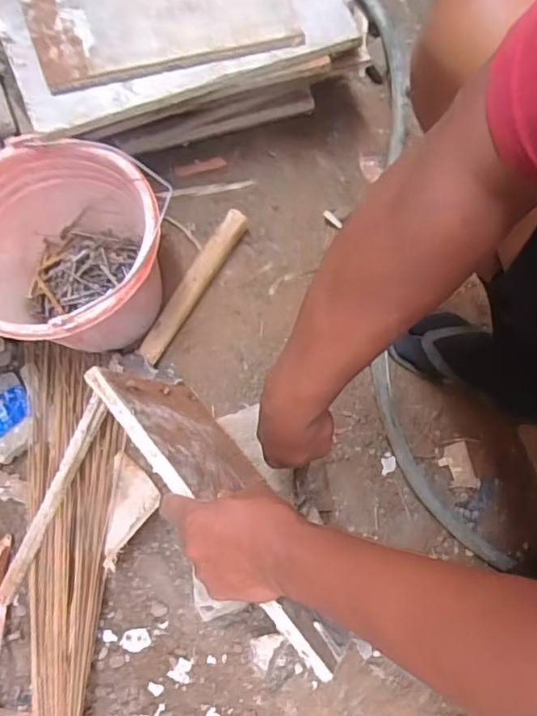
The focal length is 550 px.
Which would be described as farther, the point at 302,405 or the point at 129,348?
the point at 129,348

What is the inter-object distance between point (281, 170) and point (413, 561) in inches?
29.16

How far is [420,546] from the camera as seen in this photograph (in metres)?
0.679

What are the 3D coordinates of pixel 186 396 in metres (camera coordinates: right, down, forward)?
(-0.082, 0.052, 0.623)

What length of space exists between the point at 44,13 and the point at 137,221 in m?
0.258

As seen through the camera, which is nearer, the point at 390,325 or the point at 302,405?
the point at 390,325

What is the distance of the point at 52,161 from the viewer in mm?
774

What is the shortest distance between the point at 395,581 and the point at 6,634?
641 millimetres

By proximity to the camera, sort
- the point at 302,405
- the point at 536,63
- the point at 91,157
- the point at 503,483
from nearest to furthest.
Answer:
the point at 536,63 < the point at 302,405 < the point at 503,483 < the point at 91,157

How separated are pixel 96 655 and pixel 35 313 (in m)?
0.463

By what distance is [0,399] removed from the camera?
834 millimetres

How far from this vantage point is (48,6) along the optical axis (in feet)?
2.632

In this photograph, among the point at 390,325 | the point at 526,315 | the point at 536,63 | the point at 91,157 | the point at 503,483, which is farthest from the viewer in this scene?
the point at 91,157

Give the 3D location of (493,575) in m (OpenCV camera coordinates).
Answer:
(0.130, 0.126, 0.279)

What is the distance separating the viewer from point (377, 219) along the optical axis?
1.133ft

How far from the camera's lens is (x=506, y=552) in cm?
65.5

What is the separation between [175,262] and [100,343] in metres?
0.167

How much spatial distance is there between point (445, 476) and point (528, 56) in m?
0.566

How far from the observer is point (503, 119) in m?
0.278

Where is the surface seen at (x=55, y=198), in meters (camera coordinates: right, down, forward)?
(-0.263, -0.192, 0.810)

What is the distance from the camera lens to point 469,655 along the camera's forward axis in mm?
244

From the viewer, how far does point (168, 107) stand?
773 mm

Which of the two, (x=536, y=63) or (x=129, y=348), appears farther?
(x=129, y=348)
